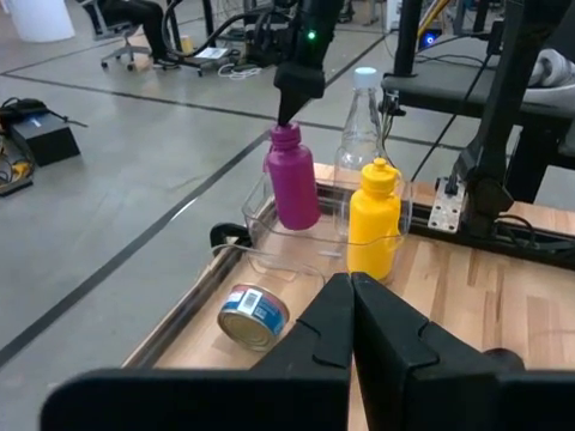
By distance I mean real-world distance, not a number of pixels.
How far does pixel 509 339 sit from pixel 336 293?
0.523 metres

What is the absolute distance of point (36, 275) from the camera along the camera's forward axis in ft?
6.336

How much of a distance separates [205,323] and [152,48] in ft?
14.746

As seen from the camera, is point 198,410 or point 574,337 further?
point 574,337

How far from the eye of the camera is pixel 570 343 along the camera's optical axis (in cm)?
48.7

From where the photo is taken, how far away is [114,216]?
2314 mm

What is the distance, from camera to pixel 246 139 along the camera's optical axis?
3057 millimetres

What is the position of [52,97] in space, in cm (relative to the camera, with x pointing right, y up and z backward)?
(-232.0, 116.8, -399.5)

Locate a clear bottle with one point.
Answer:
(362, 117)

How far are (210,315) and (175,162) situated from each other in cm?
239.1

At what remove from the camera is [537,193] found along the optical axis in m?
0.884

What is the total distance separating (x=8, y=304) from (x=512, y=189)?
2.034 meters

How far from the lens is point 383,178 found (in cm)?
50.7

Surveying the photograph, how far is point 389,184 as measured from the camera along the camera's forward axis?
1.681 ft

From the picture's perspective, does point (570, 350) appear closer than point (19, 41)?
Yes

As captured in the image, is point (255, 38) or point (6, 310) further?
point (6, 310)

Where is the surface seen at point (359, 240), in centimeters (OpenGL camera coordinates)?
(10.6, -3.6, -56.0)

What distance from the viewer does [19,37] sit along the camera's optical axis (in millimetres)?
5804
